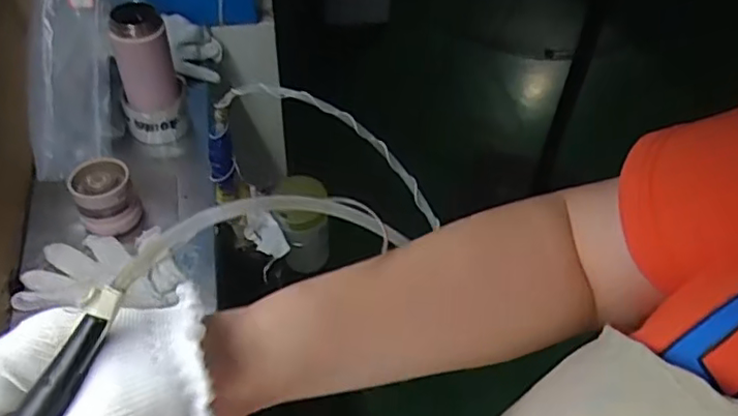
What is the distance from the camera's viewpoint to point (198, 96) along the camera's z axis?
3.106 feet

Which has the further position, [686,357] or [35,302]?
[35,302]

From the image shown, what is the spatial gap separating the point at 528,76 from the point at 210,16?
129.2 cm

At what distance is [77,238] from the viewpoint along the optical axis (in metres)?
0.763

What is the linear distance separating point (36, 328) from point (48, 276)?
1.688 ft

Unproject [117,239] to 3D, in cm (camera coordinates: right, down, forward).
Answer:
(-29.8, 3.7, 75.3)

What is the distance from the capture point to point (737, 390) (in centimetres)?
19.4

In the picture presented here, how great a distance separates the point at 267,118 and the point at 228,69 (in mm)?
116

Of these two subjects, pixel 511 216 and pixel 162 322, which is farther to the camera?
pixel 511 216

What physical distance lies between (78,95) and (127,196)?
0.147m

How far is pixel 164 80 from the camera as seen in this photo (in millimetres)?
809

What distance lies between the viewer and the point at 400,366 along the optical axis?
313 mm

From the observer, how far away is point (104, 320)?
0.232m

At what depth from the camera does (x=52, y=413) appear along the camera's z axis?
22.3 centimetres

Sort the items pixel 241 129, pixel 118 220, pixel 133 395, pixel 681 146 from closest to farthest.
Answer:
pixel 133 395, pixel 681 146, pixel 118 220, pixel 241 129

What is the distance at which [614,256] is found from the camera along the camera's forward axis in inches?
13.24

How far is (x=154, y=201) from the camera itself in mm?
926

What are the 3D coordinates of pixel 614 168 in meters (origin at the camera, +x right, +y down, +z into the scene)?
(1.029, -0.167, 2.637)

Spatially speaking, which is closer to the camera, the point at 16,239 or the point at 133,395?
the point at 133,395

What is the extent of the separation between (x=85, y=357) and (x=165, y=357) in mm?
28

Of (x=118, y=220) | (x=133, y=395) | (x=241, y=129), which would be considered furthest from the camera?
(x=241, y=129)

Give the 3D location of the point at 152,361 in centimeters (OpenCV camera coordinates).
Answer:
(-8.0, 5.7, 23.6)

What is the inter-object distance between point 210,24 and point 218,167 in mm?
439
